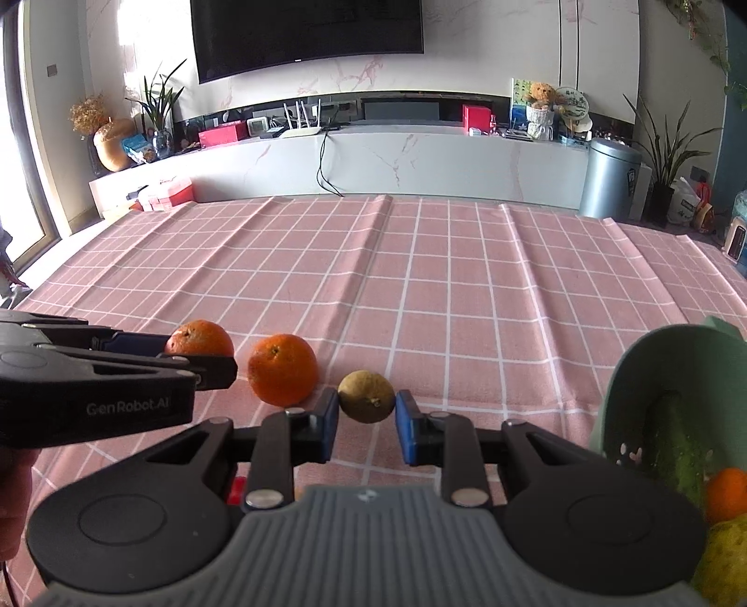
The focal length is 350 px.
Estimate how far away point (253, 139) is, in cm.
160.4
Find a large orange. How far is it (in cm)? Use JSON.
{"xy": [284, 371], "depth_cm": 19.8}
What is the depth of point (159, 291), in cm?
33.6
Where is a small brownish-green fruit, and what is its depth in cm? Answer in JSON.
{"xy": [367, 395], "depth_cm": 14.1}
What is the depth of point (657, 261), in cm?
33.4
